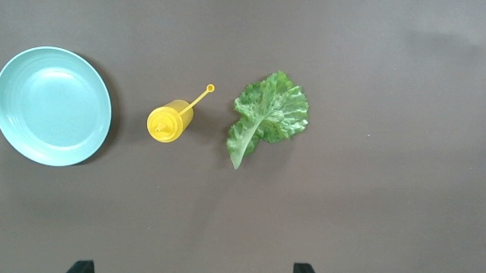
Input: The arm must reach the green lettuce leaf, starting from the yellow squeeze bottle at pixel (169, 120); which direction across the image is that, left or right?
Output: right
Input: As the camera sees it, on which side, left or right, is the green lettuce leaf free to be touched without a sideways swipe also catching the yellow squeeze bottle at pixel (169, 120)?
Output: right
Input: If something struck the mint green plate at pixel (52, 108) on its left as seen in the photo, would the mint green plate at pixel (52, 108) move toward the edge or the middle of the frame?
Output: the middle
